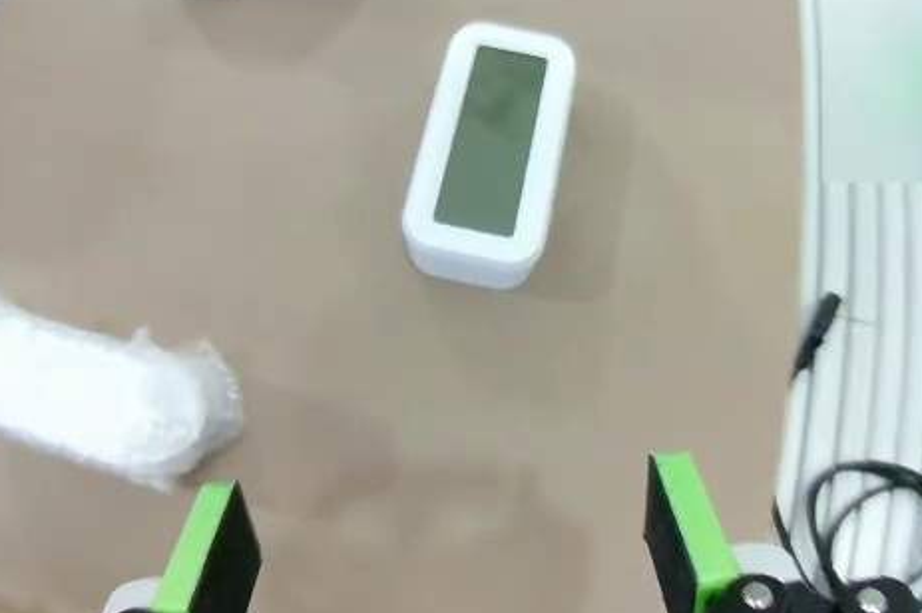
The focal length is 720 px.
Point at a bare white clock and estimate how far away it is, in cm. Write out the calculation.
Position in the image: (492, 152)
Endpoints: (423, 141), (557, 168)
Apparent size = √((557 - 423)² + (168 - 141)²) = 137 px
True size ≈ 6.9 cm
Depth = focal length × true size / apparent size = 720 × 6.9 / 137 = 36.3 cm
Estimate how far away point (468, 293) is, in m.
0.387
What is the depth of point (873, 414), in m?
0.493
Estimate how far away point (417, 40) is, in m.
0.433
